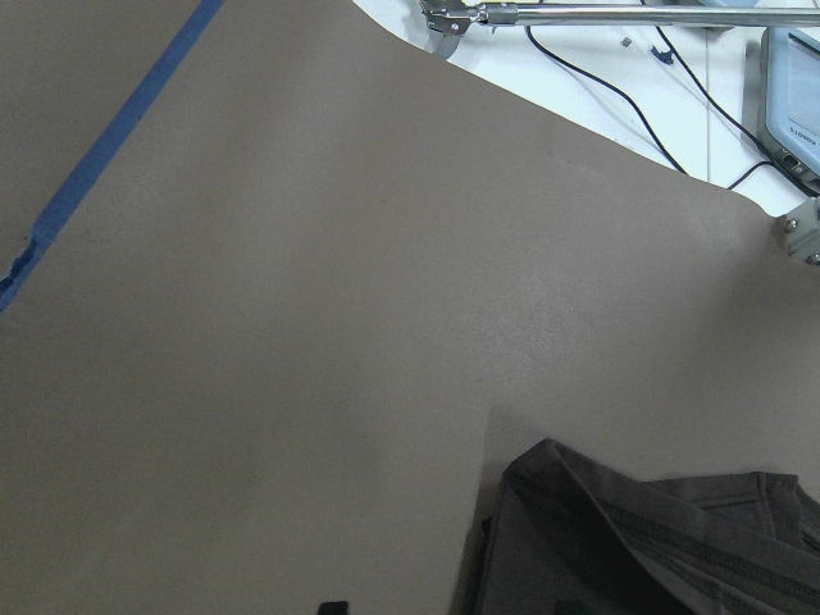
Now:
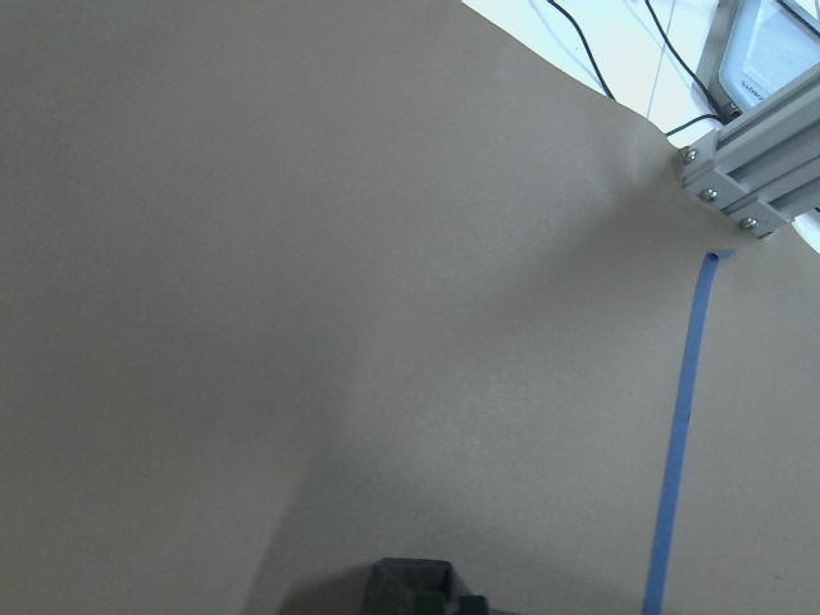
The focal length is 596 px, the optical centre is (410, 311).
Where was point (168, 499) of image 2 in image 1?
out of view
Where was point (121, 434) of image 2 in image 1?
[388, 581]
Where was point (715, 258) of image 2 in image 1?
out of view
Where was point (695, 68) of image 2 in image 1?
[740, 119]
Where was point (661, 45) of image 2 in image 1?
[705, 103]
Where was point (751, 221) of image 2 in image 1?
out of view
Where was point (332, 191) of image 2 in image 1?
[502, 317]
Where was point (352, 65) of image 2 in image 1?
[491, 197]
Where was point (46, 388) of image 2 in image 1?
[321, 548]
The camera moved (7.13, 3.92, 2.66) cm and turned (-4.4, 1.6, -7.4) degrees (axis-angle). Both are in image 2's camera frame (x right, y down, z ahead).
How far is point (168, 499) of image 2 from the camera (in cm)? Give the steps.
Match in image 1: out of view, so can't triangulate
Depth ≈ 20.0 cm
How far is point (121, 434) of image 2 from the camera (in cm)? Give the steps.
Match in image 1: (388, 581)
Lens distortion: small
Corrected for the turn = (388, 581) rotated by (4.4, -1.6, 7.4) degrees = (342, 522)
Parallax in x = 342 - 121 = 221 px
Pixels from centre = 342 - 410 = -68 px
Depth = (focal length × move right - pixels from centre × move ahead) / parallax = (596 × 7.13 - (-68) × 2.66) / 221 = (4249.48 - (-180.88)) / 221 = 4430.36 / 221 = 20.0 cm
